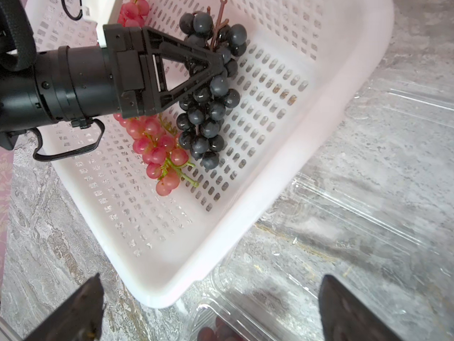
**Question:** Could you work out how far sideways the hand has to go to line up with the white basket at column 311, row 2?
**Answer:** Right: 71 millimetres

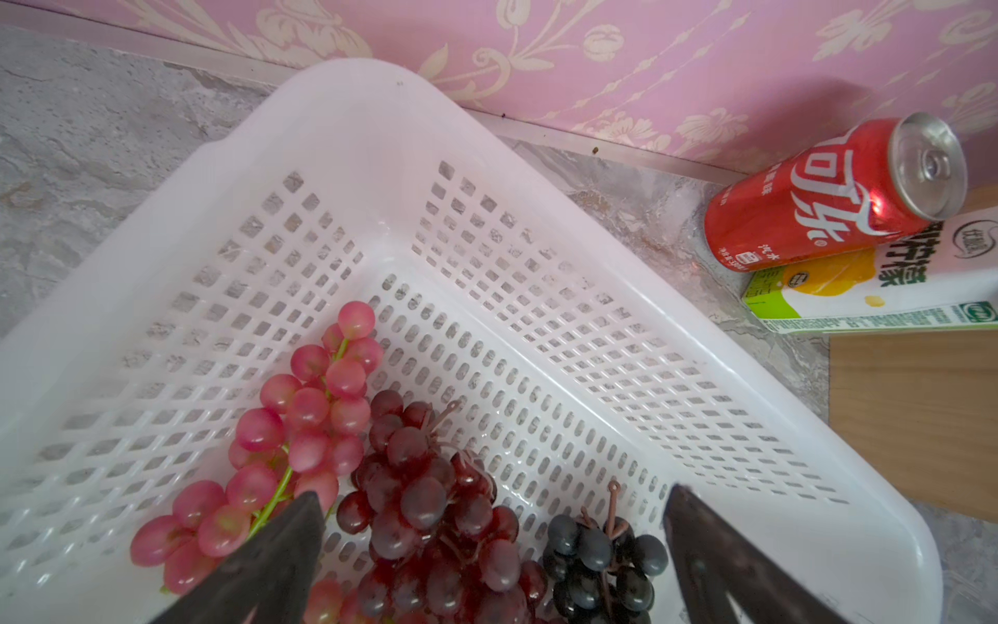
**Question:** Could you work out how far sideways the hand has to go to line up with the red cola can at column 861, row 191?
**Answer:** Right: 189 millimetres

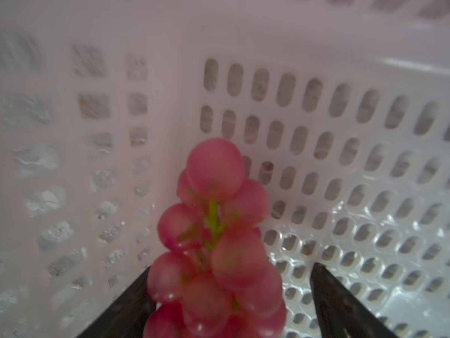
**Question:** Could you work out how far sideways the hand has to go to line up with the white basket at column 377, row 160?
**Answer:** Right: 53 millimetres

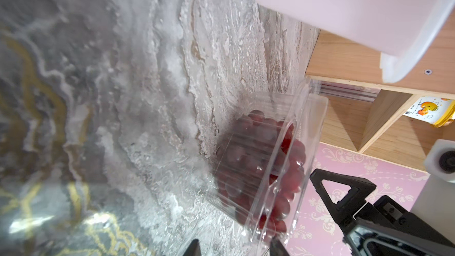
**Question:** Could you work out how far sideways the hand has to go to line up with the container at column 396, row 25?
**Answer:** Right: 71 millimetres

